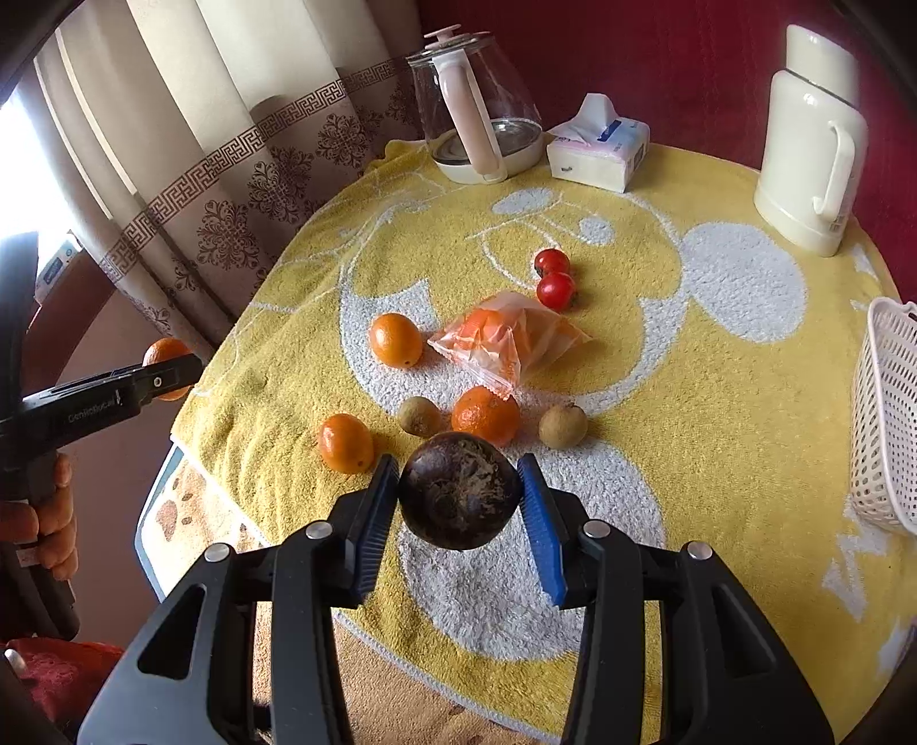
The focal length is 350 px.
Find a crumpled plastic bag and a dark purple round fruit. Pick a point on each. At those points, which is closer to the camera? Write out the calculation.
Crumpled plastic bag: at (508, 338), depth ~ 19.6 cm
Dark purple round fruit: at (460, 490), depth ~ 10.3 cm
Comparison: 10.3 < 19.6
Answer: dark purple round fruit
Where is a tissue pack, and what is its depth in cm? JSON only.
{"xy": [599, 151], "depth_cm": 28.9}
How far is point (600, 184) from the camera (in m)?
0.320
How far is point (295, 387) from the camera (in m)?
0.294
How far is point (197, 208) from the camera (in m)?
0.403
